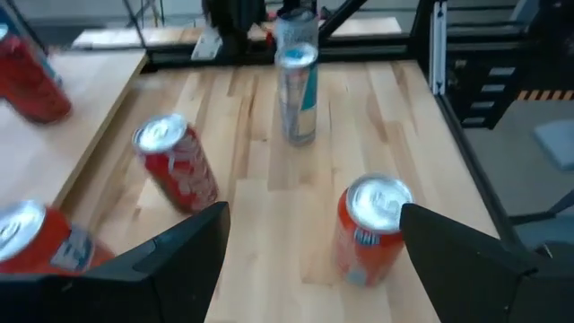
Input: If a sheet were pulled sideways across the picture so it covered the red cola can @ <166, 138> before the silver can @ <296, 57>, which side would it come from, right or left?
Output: left
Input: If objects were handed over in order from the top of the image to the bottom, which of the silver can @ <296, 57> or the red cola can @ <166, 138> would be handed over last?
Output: the red cola can
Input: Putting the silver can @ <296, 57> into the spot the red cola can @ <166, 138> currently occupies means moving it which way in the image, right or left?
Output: left
